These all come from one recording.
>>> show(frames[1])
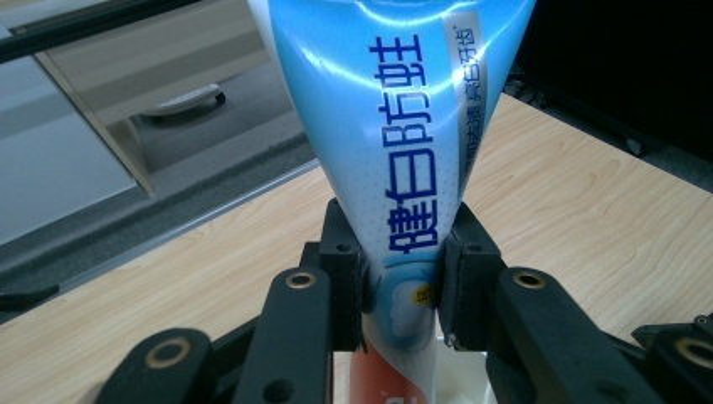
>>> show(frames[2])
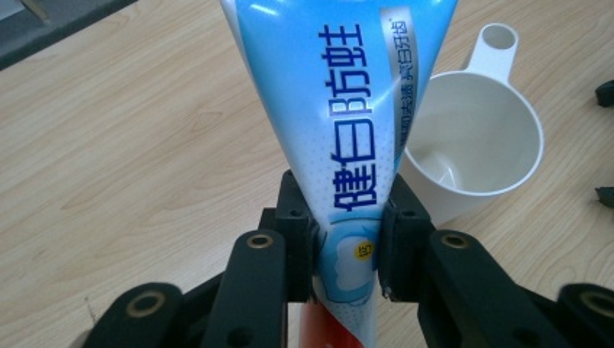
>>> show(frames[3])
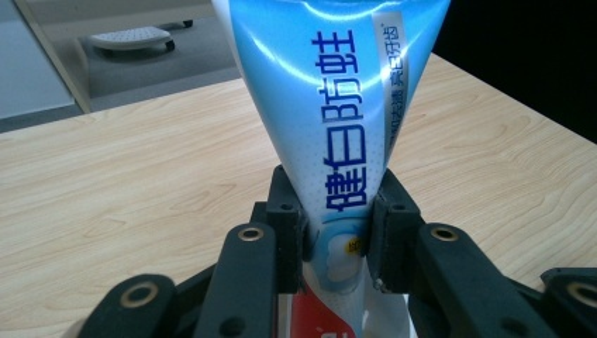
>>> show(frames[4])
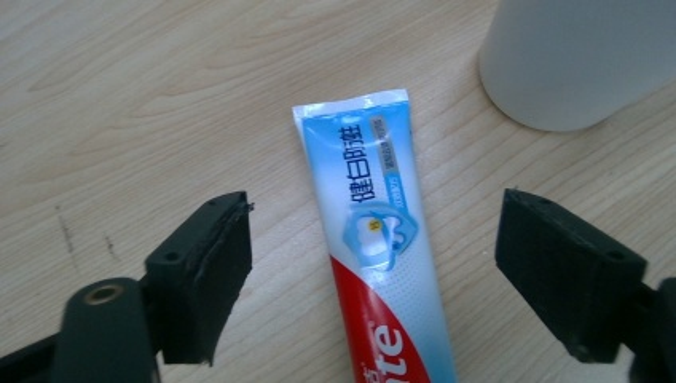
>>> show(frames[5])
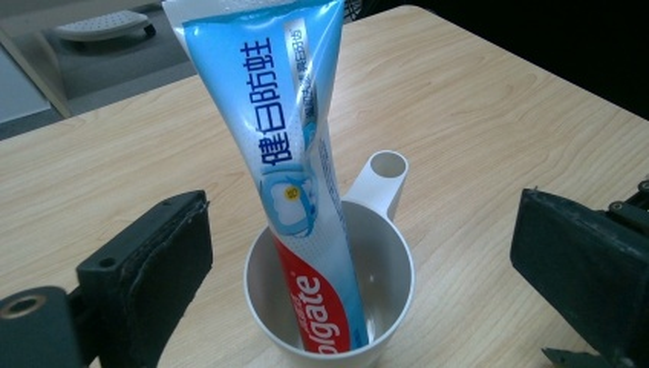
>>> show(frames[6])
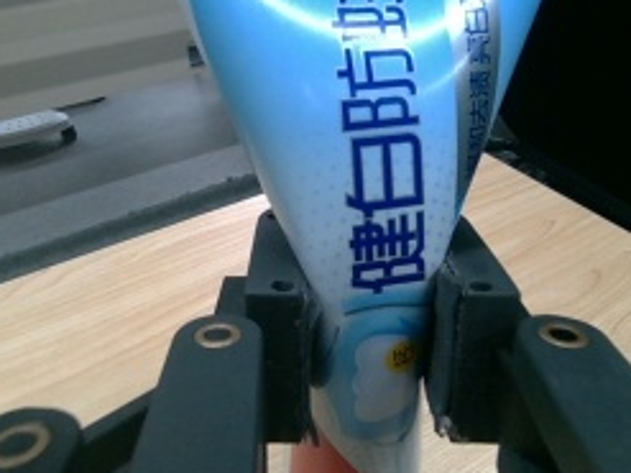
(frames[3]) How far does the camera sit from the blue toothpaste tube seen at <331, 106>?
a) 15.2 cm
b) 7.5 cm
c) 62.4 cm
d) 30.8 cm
b
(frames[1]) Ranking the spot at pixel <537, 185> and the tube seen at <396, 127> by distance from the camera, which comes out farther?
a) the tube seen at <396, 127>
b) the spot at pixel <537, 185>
b
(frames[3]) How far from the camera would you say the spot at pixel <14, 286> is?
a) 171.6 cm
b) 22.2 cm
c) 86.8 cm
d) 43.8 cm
b
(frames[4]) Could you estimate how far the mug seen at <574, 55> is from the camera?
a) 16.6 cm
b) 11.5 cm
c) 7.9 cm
b
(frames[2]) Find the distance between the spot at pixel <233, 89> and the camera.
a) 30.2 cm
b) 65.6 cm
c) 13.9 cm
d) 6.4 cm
a
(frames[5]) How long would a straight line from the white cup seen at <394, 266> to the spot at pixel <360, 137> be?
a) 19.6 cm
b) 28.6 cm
a
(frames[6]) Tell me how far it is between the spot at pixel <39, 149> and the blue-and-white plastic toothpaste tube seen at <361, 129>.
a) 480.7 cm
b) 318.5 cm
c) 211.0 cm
c
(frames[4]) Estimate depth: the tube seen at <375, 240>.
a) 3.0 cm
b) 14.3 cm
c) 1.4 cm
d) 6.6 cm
b
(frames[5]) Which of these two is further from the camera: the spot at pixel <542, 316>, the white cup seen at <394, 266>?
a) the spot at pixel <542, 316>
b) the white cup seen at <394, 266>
a
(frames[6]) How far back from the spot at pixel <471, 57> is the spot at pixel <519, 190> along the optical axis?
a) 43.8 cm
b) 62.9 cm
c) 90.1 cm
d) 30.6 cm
a
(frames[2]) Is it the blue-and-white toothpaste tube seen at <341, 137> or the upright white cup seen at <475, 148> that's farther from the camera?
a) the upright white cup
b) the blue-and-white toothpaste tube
a
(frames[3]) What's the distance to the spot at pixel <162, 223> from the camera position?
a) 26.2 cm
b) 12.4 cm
a
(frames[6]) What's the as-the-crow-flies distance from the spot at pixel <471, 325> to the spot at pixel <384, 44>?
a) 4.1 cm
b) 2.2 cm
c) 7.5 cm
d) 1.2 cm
a
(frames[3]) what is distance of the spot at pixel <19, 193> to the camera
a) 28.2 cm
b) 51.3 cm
a
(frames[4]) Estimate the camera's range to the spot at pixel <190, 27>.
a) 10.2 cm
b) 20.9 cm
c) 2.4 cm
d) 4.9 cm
b
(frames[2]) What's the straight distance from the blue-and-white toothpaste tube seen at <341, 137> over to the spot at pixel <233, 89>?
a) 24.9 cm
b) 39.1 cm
a
